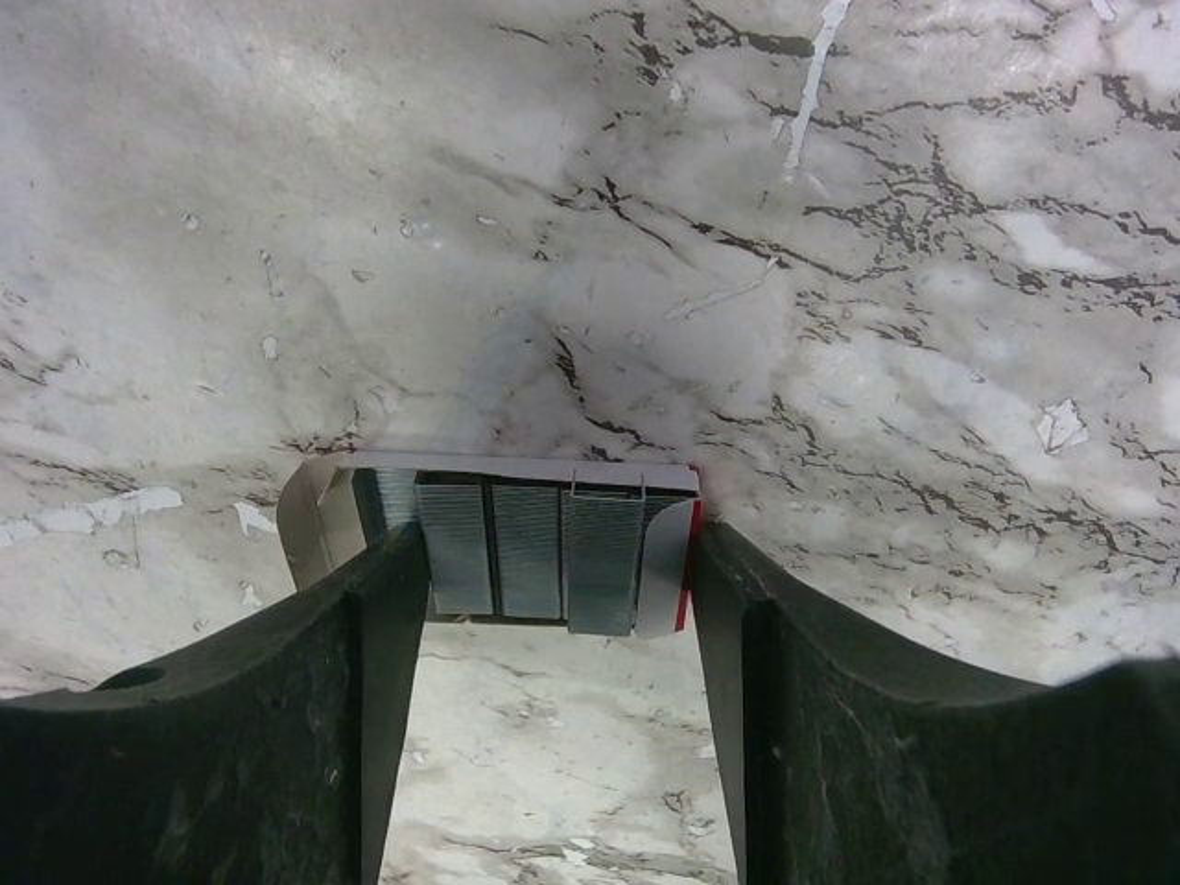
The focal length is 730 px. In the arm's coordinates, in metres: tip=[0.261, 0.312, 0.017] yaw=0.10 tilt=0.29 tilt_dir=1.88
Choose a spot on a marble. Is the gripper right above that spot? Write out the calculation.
Marble: pixel (837, 253)
Where the gripper would land: (560, 534)
Gap right in the picture ≈ 0.044 m
Gap up in the picture ≈ 0.060 m
Picture right, in the arm's axes = (cos(yaw), sin(yaw)) = (cos(0.10), sin(0.10)) = (0.995, 0.100)
Picture up, in the arm's axes = (-sin(yaw), cos(yaw)) = (-0.100, 0.995)
Move = gap right * picture right + gap up * picture up = 0.044 * (0.995, 0.100) + 0.060 * (-0.100, 0.995) = (0.038, 0.064) m
Goal = tip + move = (0.261, 0.312) + (0.038, 0.064) = (0.299, 0.376) m
Length of the move = sqrt(0.038^2 + 0.064^2) = 0.074 m
Lined up (within 0.02 m)? 0.074 >= 0.02, so no
